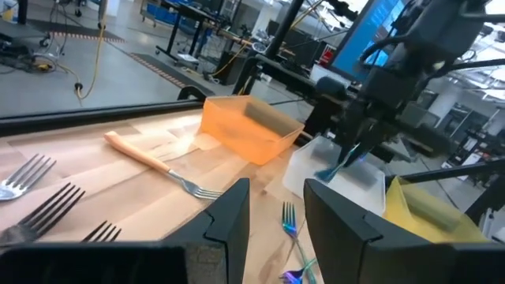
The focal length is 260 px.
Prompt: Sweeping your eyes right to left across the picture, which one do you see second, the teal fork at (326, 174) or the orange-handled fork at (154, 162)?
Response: The orange-handled fork

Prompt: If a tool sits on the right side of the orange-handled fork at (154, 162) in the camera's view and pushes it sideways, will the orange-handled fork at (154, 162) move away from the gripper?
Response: Yes

